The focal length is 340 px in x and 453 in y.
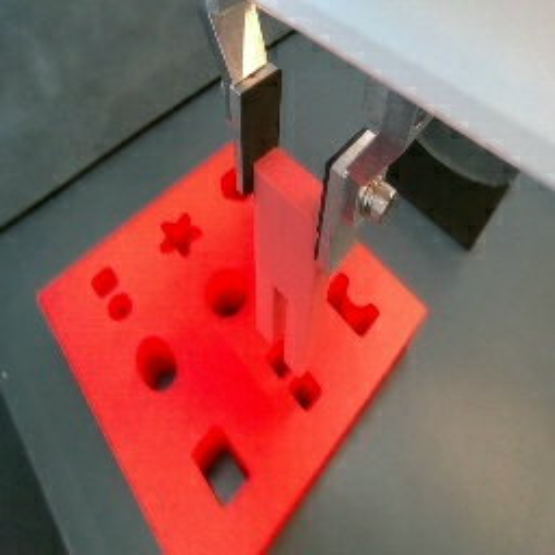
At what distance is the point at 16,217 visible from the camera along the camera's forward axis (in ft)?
1.222

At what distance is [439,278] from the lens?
34.8cm

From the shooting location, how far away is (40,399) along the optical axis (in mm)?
290

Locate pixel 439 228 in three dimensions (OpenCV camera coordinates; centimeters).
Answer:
(18.7, -4.3, 37.6)

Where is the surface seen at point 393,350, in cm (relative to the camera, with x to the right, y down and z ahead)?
(9.4, 4.0, 25.9)

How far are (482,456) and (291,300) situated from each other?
215 millimetres

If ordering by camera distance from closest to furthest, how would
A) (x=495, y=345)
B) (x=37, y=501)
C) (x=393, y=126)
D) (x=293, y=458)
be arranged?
(x=393, y=126) → (x=293, y=458) → (x=37, y=501) → (x=495, y=345)

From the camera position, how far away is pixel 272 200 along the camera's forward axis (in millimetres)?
148

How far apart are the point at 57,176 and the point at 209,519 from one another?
341mm

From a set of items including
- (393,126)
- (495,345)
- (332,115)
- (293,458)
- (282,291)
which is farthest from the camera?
(332,115)

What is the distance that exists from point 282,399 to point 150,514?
0.329 feet

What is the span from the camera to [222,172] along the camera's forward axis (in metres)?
0.339

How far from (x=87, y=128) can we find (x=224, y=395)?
314 millimetres

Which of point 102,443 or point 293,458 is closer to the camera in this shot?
point 293,458

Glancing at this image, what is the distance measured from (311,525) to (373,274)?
0.157 m

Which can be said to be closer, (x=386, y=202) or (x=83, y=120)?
(x=386, y=202)

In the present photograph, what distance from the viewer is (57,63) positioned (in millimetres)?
381

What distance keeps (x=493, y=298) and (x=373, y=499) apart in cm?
19.9

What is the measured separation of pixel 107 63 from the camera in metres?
0.407

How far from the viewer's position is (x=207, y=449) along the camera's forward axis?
245mm

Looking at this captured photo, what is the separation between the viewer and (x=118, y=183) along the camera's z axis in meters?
0.402

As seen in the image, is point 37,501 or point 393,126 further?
point 37,501

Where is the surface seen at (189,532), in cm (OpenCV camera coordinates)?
(-5.0, 11.6, 20.6)
